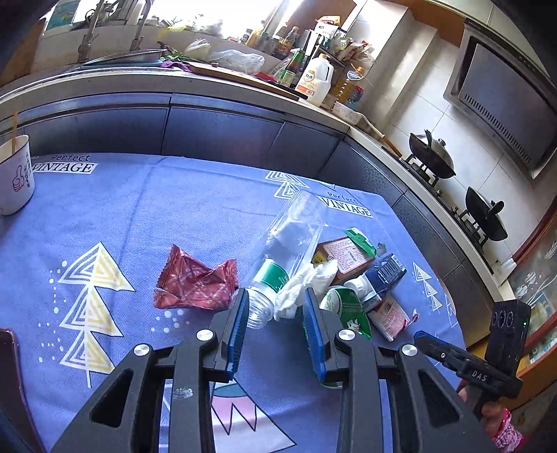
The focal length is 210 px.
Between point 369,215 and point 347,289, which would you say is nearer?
point 347,289

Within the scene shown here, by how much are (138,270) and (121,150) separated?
38.1cm

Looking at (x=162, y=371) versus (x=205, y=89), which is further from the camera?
(x=205, y=89)

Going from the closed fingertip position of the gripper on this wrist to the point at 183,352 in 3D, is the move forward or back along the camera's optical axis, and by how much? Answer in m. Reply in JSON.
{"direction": "back", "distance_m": 0.063}

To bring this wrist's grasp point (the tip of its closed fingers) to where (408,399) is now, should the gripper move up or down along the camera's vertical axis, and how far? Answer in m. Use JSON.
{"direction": "down", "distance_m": 0.018}

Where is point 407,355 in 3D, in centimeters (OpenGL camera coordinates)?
(5.1, -4.5, -6.2)

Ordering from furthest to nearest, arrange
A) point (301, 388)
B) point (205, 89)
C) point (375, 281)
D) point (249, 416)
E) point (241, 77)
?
1. point (241, 77)
2. point (205, 89)
3. point (375, 281)
4. point (301, 388)
5. point (249, 416)

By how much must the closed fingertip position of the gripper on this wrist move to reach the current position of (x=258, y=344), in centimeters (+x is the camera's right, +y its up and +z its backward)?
(-1.6, -7.0, -6.3)

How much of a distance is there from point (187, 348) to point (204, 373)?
0.49 inches

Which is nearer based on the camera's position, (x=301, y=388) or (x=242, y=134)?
(x=301, y=388)

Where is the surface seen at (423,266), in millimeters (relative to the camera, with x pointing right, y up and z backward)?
(396, -73, -466)

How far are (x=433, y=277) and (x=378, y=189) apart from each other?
482 millimetres

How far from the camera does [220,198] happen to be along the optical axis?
31.6 cm

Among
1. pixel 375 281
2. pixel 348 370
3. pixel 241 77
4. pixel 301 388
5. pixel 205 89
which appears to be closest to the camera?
pixel 348 370

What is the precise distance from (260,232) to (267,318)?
0.153 metres

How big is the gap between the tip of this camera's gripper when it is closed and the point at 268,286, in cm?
5.0

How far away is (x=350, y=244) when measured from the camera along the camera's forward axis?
12.96 inches

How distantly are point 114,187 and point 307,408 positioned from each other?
36.6cm

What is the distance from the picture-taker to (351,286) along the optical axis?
0.257 meters

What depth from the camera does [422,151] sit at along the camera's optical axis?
73.9 centimetres

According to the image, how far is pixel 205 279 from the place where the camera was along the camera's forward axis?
0.192 metres

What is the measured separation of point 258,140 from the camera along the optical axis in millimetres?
645

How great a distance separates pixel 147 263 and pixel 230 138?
50.0 centimetres

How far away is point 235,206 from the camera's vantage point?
0.316m

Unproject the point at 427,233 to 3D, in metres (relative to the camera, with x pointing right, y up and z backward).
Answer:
(0.603, 0.023, -0.691)

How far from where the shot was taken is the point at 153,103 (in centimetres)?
35.0

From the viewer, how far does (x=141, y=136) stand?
390 millimetres
